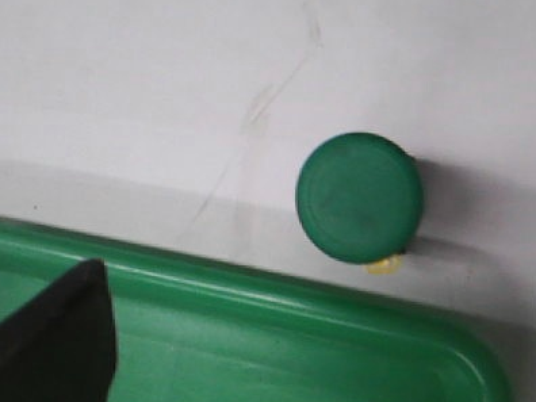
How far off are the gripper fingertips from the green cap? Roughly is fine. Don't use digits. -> three inches
